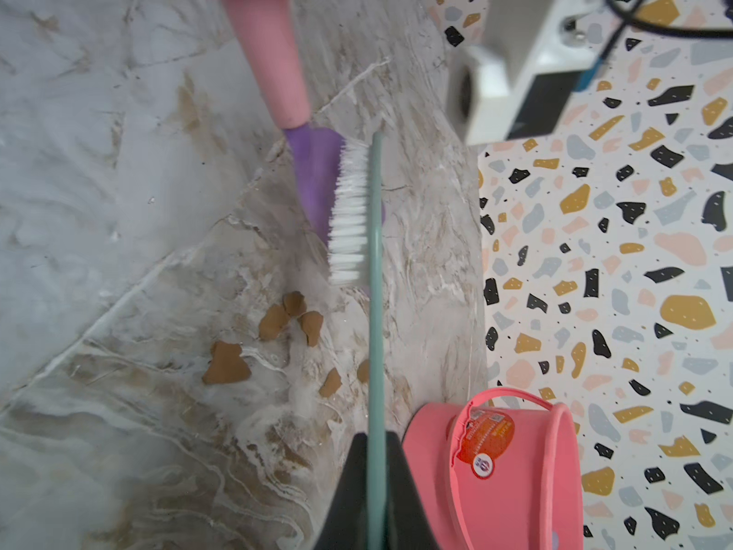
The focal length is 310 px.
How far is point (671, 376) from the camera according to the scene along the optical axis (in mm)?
507

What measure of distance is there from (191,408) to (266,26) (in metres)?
0.221

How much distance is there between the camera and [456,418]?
1.166 ft

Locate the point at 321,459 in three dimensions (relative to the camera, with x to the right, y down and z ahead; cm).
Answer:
(-4.3, 16.7, 30.4)

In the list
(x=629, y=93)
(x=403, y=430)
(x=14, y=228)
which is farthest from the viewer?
(x=629, y=93)

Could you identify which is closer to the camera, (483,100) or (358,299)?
(483,100)

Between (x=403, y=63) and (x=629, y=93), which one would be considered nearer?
(x=403, y=63)

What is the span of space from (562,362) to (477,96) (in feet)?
2.115

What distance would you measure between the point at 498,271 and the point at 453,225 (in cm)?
19.9

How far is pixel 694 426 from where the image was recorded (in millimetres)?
487

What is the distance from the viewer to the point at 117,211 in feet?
0.650

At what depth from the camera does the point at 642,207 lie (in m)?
0.541

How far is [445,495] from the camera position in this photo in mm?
321

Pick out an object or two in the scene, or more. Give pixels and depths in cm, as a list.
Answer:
- desk [62, 189]: 18.0 cm
- brush [351, 214]: 12.3 cm

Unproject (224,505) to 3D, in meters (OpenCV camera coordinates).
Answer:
(-0.105, 0.159, 0.233)

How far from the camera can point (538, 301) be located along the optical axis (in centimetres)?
64.4

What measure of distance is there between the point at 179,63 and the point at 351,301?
0.797 ft

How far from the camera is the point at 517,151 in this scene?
686 millimetres
